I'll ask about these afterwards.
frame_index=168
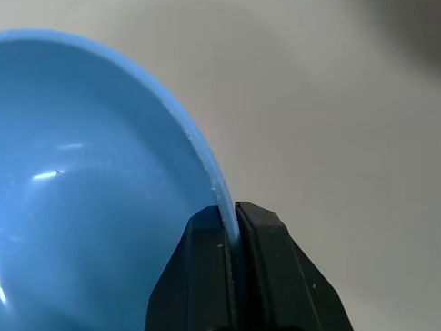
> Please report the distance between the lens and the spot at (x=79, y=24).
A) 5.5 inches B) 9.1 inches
B) 9.1 inches
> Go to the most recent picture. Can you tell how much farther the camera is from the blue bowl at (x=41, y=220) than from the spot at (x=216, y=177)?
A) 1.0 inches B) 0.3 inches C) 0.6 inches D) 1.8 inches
D) 1.8 inches
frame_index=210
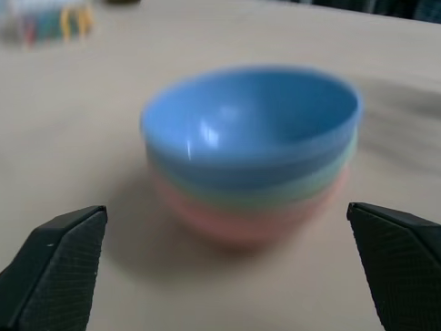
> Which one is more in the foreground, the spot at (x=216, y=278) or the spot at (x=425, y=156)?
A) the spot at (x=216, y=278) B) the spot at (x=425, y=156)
A) the spot at (x=216, y=278)
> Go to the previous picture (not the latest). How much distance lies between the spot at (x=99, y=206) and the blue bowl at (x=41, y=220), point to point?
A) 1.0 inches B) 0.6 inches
A) 1.0 inches
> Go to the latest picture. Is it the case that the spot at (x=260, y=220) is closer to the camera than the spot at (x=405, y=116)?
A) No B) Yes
B) Yes
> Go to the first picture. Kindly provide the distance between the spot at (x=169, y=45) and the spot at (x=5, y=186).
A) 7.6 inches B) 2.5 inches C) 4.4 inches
C) 4.4 inches
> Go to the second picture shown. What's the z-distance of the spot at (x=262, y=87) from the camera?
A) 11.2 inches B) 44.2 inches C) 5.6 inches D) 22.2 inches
A) 11.2 inches
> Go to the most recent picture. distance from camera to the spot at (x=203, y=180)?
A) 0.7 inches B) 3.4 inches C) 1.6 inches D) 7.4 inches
D) 7.4 inches
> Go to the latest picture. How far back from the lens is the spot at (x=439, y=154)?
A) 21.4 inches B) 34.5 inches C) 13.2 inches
C) 13.2 inches
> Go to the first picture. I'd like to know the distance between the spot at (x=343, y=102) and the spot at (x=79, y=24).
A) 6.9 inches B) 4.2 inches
A) 6.9 inches
